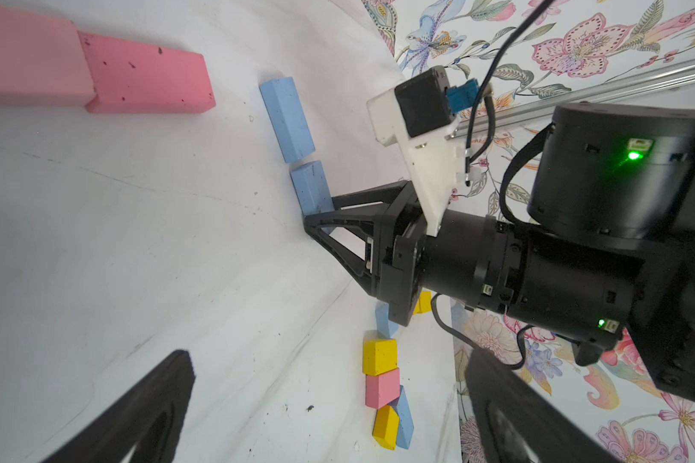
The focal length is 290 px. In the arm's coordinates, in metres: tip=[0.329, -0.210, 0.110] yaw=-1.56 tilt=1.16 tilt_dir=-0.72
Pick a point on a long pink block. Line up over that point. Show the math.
Long pink block: pixel (2, 56)
Going straight down, the gripper lands at: (169, 341)
Offset right in the image: about -0.082 m
Offset up in the image: about 0.096 m
Image right, in the arm's axes = (cos(yaw), sin(yaw)) = (cos(-1.56), sin(-1.56)) = (0.011, -1.000)
Image up, in the arm's axes = (-sin(yaw), cos(yaw)) = (1.000, 0.011)
Move = offset right * image right + offset up * image up = -0.082 * (0.011, -1.000) + 0.096 * (1.000, 0.011) = (0.095, 0.083) m
Goal = tip + move = (0.329, -0.210) + (0.095, 0.083) = (0.424, -0.127) m
Length of the move = sqrt(0.095^2 + 0.083^2) = 0.126 m
Lined up before moving (within 0.02 m)? 0.126 >= 0.02, so no
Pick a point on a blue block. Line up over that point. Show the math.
Blue block: pixel (279, 93)
Going straight down, the gripper lands at: (169, 341)
Offset right in the image: about 0.051 m
Offset up in the image: about 0.160 m
Image right, in the arm's axes = (cos(yaw), sin(yaw)) = (cos(-1.56), sin(-1.56)) = (0.011, -1.000)
Image up, in the arm's axes = (-sin(yaw), cos(yaw)) = (1.000, 0.011)
Move = offset right * image right + offset up * image up = 0.051 * (0.011, -1.000) + 0.160 * (1.000, 0.011) = (0.161, -0.049) m
Goal = tip + move = (0.329, -0.210) + (0.161, -0.049) = (0.490, -0.259) m
Length of the move = sqrt(0.161^2 + (-0.049)^2) = 0.168 m
Lined up before moving (within 0.02 m)? 0.168 >= 0.02, so no
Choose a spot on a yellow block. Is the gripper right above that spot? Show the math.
Yellow block: pixel (379, 350)
Going straight down, the gripper lands at: (169, 341)
Offset right in the image: about 0.222 m
Offset up in the image: about -0.034 m
Image right, in the arm's axes = (cos(yaw), sin(yaw)) = (cos(-1.56), sin(-1.56)) = (0.011, -1.000)
Image up, in the arm's axes = (-sin(yaw), cos(yaw)) = (1.000, 0.011)
Move = offset right * image right + offset up * image up = 0.222 * (0.011, -1.000) + (-0.034) * (1.000, 0.011) = (-0.032, -0.222) m
Goal = tip + move = (0.329, -0.210) + (-0.032, -0.222) = (0.297, -0.432) m
Length of the move = sqrt((-0.032)^2 + (-0.222)^2) = 0.224 m
Lined up (within 0.02 m)? 0.224 >= 0.02, so no
